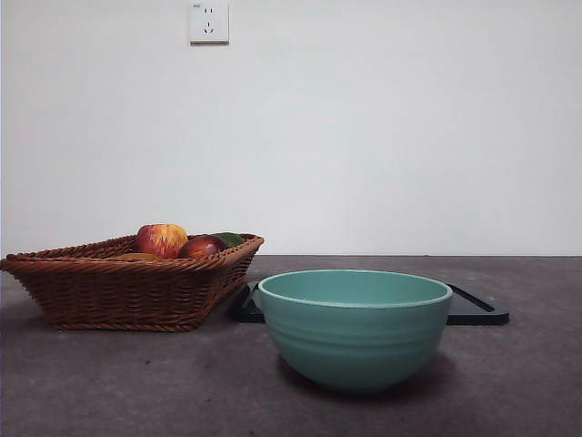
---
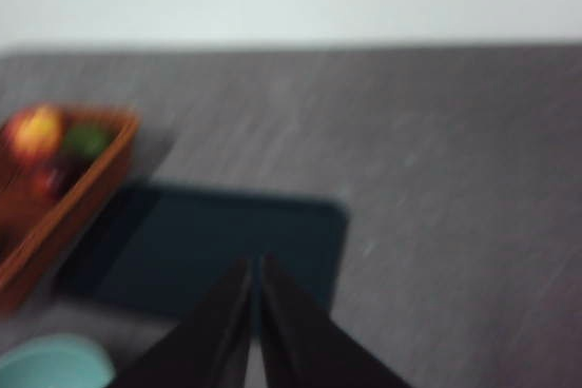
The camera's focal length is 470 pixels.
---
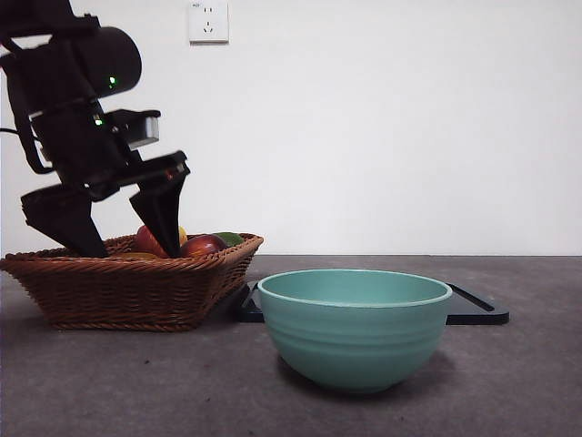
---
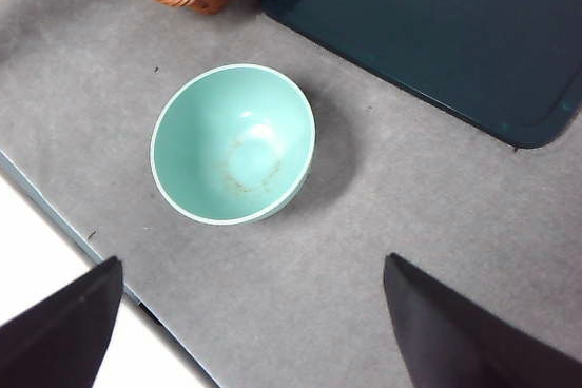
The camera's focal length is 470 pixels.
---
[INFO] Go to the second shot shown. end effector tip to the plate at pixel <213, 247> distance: 0.36 m
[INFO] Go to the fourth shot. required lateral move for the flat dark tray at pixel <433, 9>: right
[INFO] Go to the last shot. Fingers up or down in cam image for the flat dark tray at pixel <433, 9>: up
